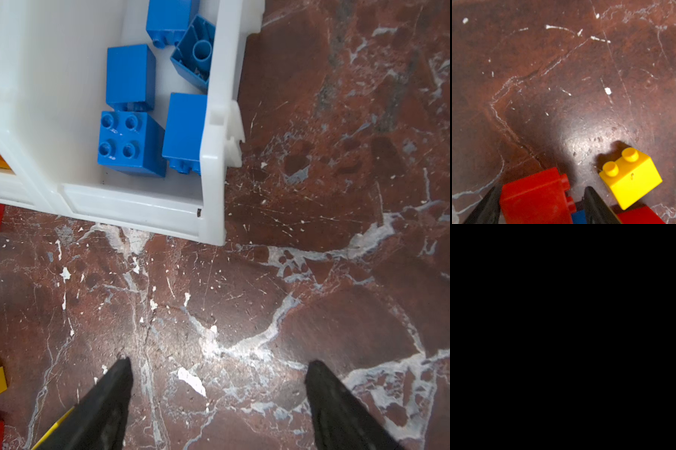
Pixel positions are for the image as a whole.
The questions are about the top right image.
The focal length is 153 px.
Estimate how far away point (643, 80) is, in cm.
10.6
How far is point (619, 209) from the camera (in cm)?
11.7
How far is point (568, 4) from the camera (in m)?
0.094
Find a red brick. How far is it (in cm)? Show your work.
Pixel: (536, 205)
Edges: (504, 218), (567, 196)
Size in the image = √((567 - 504)² + (218 - 196)²) = 67 px
Physical size ≈ 3.9 cm
Depth = focal length · physical size / size in the image = 153 · 3.9 / 67 = 8.9 cm
